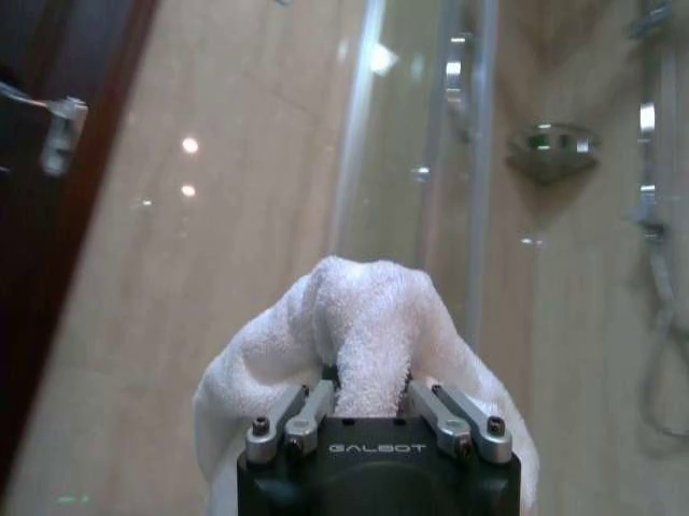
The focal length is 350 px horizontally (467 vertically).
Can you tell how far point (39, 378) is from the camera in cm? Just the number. 59.8
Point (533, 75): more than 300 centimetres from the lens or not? No.
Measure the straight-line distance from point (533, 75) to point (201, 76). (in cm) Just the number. 128.6
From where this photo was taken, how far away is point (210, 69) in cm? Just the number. 79.3
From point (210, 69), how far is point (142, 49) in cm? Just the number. 14.1
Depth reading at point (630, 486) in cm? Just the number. 87.0
